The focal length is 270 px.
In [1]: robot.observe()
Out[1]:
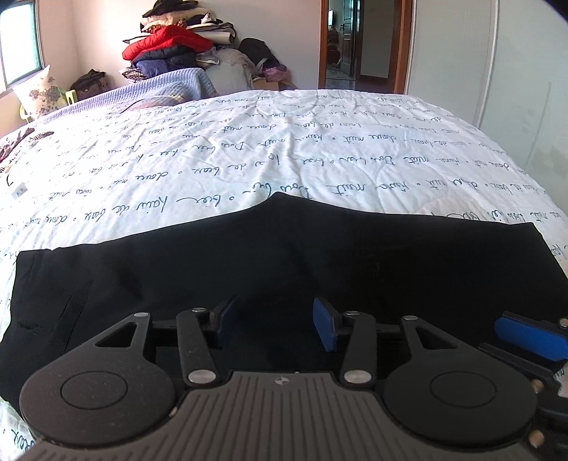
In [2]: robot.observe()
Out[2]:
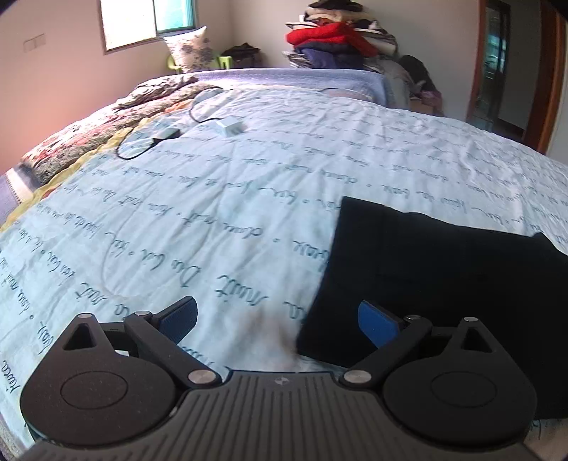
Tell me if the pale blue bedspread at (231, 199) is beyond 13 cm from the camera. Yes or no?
yes
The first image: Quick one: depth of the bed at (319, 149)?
approximately 34.6 cm
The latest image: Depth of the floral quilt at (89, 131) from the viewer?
approximately 72.5 cm
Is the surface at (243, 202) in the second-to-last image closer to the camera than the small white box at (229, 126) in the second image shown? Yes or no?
yes
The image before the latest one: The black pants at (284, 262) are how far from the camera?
approximately 19.9 cm
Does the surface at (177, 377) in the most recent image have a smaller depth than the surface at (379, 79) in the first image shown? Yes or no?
yes
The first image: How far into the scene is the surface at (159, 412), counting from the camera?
approximately 4.4 cm
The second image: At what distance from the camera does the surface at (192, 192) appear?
approximately 31.2 cm
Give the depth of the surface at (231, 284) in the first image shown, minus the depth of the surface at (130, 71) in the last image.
-135.4 cm
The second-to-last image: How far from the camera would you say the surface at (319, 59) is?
approximately 207.4 cm
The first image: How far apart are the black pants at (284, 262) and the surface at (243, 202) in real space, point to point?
approximately 9.0 cm
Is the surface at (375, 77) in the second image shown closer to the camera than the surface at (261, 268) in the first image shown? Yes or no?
no
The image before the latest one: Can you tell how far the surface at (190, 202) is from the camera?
approximately 26.6 cm
